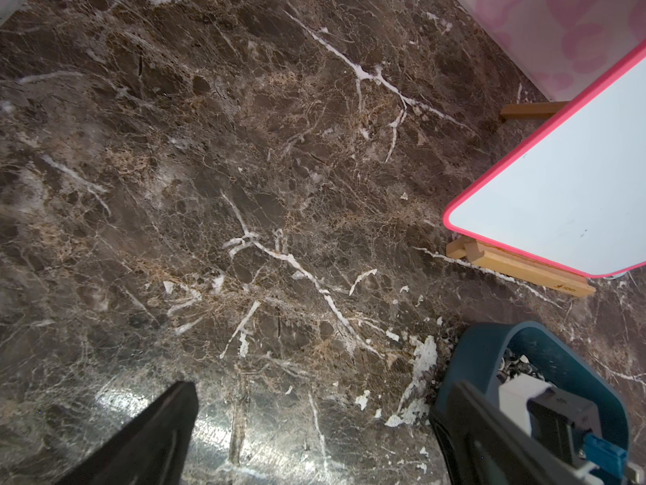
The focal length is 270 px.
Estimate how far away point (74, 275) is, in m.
0.209
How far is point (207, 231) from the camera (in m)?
0.244
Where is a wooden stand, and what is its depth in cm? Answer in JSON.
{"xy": [492, 258], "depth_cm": 27.9}
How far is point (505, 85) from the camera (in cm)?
39.9
